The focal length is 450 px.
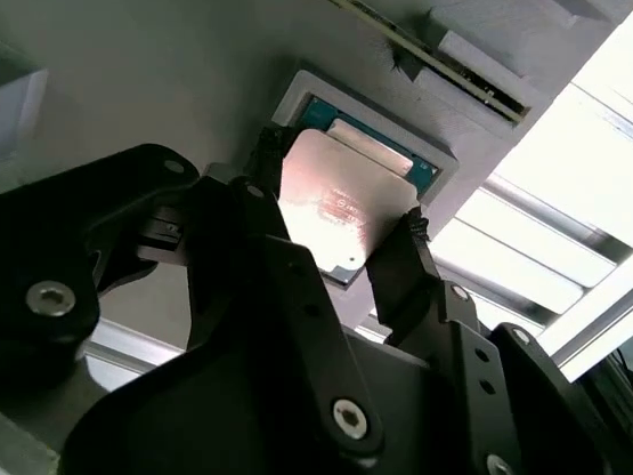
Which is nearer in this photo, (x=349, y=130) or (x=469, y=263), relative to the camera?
(x=349, y=130)

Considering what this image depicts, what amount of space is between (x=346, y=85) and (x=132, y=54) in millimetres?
65

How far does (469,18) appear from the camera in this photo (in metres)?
0.129

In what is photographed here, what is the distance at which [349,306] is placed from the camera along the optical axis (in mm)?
185

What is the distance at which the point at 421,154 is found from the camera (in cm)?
13.9

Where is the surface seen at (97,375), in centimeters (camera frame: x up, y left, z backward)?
(-6.8, 10.8, -22.0)

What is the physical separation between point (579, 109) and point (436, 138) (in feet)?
0.162

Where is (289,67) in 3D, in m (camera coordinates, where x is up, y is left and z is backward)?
(0.051, 0.008, -0.136)

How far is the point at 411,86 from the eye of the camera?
0.139m

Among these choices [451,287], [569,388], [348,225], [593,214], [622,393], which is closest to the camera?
[569,388]

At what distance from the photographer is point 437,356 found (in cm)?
9.8

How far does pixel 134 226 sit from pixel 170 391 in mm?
46

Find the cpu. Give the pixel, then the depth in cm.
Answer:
[337,201], 14.2 cm

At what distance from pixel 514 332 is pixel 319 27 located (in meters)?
0.098

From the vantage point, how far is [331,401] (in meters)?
0.063

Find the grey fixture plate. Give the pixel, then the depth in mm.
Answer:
[167, 49], 133 mm

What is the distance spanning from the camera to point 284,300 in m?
0.077

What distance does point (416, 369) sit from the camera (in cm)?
8.9

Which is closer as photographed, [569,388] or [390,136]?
[569,388]
